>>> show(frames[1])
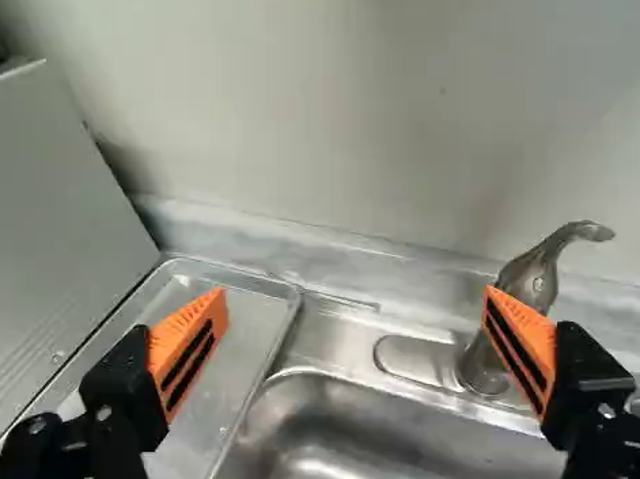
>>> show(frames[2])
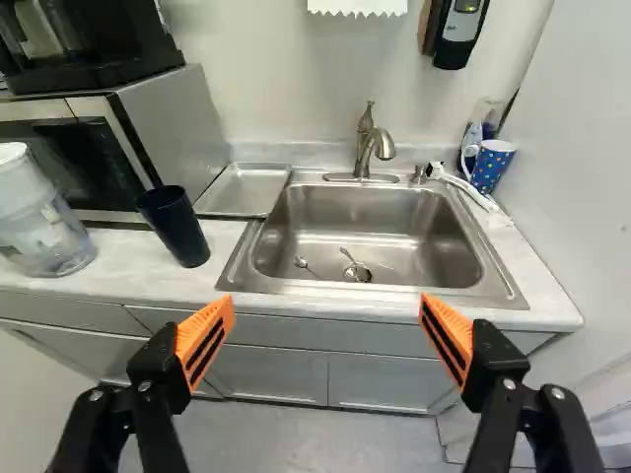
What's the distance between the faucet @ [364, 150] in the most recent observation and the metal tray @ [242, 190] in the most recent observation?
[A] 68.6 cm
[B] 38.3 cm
B
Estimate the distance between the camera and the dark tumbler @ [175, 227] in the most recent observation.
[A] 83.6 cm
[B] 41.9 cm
B
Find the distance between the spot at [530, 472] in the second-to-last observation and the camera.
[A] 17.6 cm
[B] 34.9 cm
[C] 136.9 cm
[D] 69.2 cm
B
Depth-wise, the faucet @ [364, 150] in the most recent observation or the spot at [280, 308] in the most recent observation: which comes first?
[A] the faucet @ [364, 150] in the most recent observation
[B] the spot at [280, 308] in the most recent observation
B
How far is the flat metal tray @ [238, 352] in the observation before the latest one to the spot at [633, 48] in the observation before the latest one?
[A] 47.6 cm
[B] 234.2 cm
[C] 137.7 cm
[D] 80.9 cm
A
